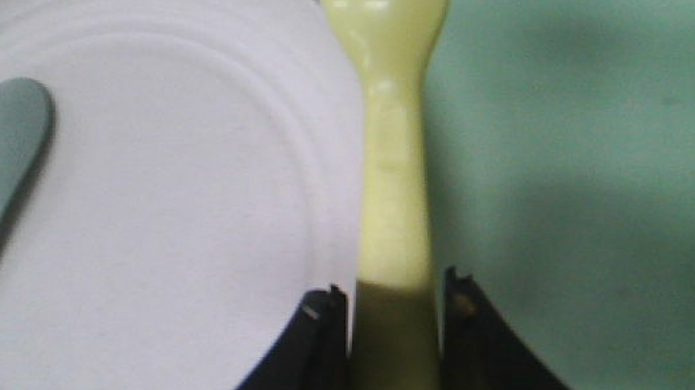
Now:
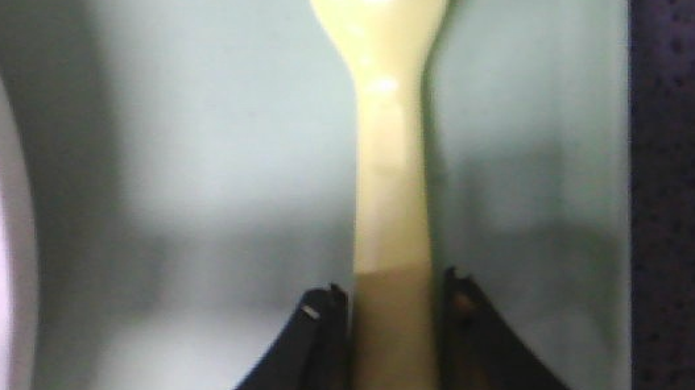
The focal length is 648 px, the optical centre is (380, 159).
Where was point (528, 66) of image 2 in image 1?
[686, 232]
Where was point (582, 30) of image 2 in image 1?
out of view
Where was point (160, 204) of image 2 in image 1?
hidden
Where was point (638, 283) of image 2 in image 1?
out of view
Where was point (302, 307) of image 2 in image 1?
on the gripper
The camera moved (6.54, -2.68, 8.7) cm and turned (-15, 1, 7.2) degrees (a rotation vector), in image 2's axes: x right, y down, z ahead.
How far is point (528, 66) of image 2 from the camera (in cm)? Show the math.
Same point in image 1: (686, 232)
Lens distortion: small
With the camera's turn undone = (686, 232) rotated by (15, -1, -7.2) degrees = (672, 23)
Disparity in x = 672 - 528 = 144 px
Pixels from centre = 672 - 380 = 292 px
Depth = (focal length · move right - pixels from centre · move ahead) / disparity = (648 · 6.54 - 292 · 8.7) / 144 = (4237.92 - 2540.4) / 144 = 1697.52 / 144 = 11.8 cm
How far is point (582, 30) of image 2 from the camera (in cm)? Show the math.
Same point in image 1: out of view, so can't triangulate
Depth by eye ≈ 11.9 cm
